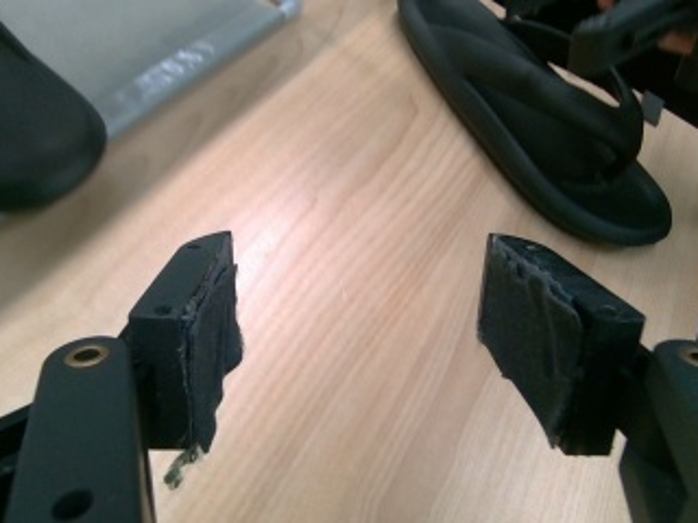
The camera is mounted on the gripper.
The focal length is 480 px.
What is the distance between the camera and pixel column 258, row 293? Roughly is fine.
Close to 25 cm.

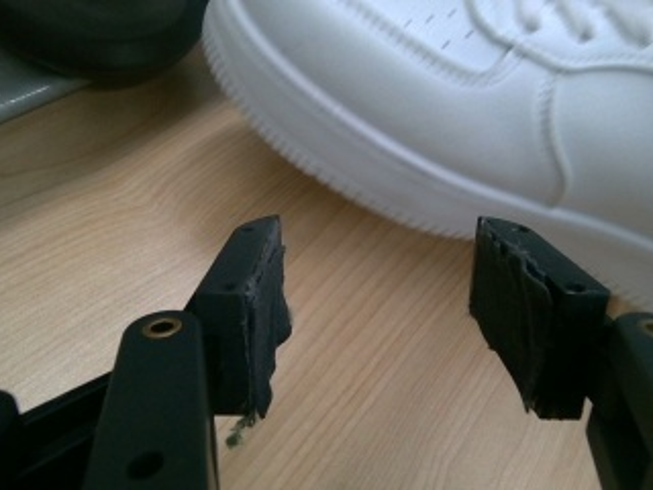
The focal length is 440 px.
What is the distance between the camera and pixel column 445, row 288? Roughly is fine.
Close to 22 cm.

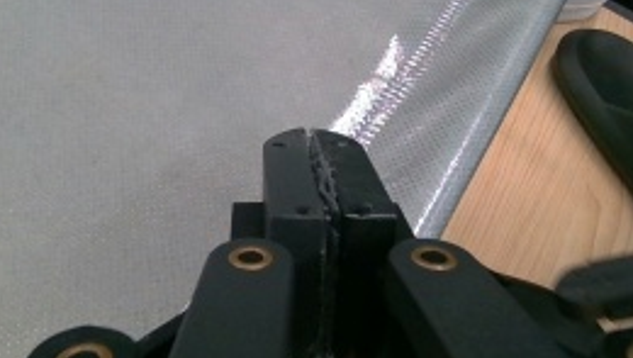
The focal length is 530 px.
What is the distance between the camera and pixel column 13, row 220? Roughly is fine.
Close to 10 cm.

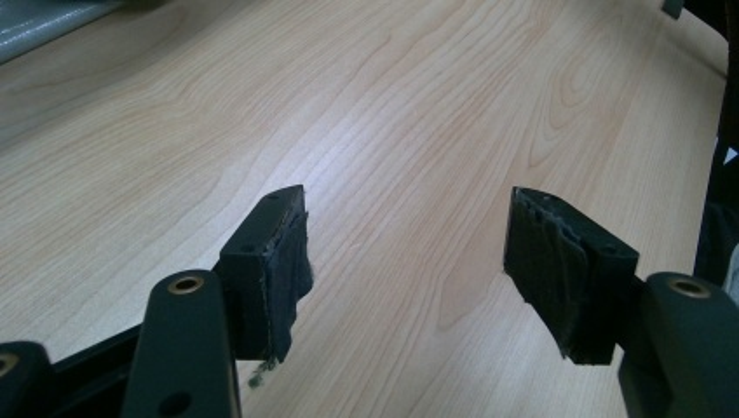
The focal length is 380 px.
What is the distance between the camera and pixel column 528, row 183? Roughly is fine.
Close to 24 cm.

